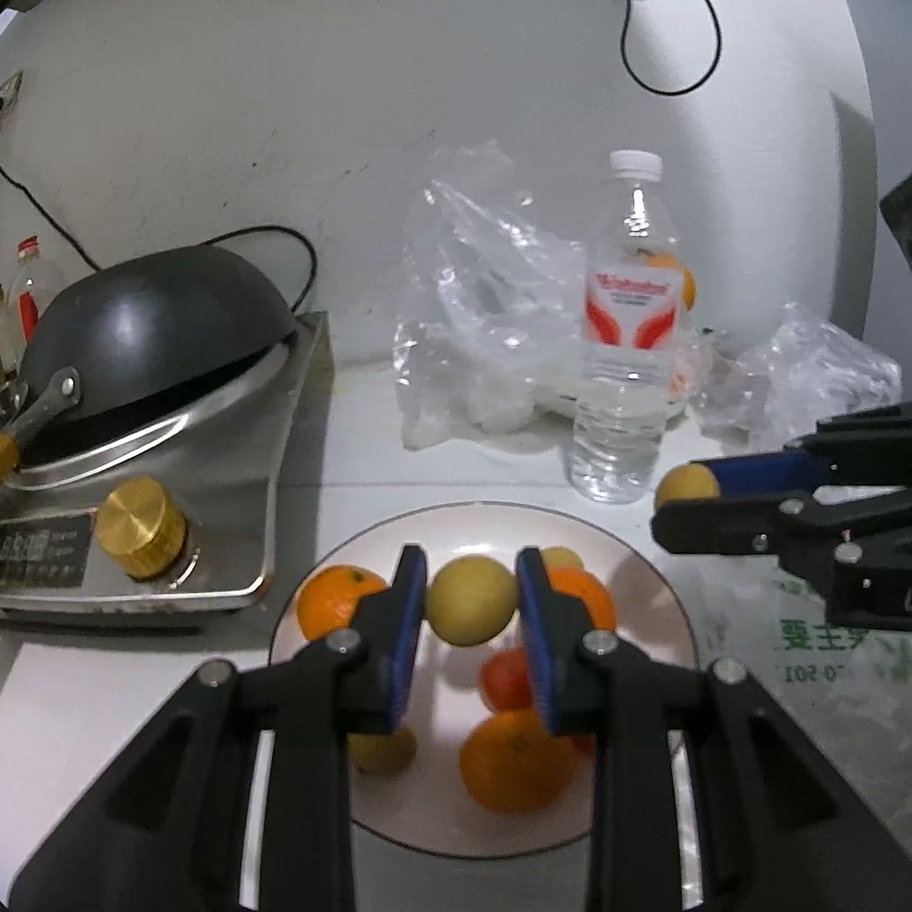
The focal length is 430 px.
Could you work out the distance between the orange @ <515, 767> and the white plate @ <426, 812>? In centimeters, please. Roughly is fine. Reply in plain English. approx 4 centimeters
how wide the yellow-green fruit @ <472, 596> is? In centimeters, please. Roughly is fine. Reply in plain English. It measures about 2 centimeters.
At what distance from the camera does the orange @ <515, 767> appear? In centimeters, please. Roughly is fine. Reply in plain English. It's about 11 centimeters away.
